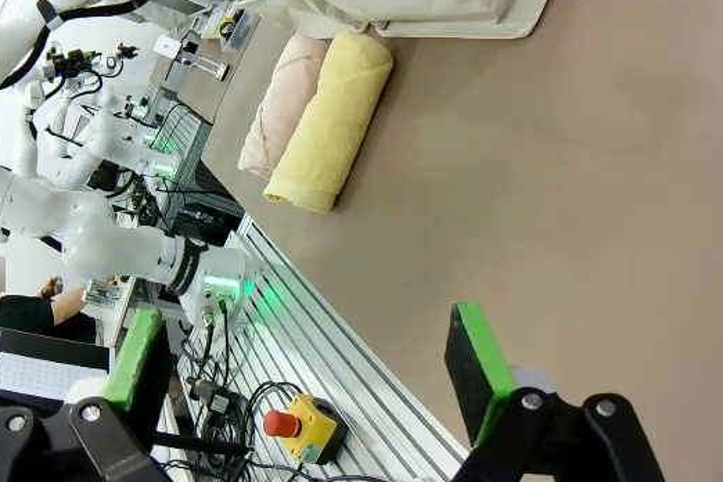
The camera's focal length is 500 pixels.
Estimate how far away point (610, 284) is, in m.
0.28
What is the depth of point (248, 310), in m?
1.02
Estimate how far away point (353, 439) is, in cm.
63.1
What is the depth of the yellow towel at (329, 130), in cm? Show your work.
Actual size ≈ 20.9 cm
Opposite edges: (296, 204), (372, 37)
Size in pixels = √((372 − 296)² + (204 − 37)²) = 183 px
Distance = focal length × actual size ÷ size in pixels = 500 × 20.9 ÷ 183 = 57.1 cm
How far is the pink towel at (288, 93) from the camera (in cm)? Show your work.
Actual size ≈ 21.1 cm
Opposite edges: (254, 174), (312, 39)
Size in pixels = √((312 − 254)² + (174 − 39)²) = 147 px
Distance = focal length × actual size ÷ size in pixels = 500 × 21.1 ÷ 147 = 71.8 cm
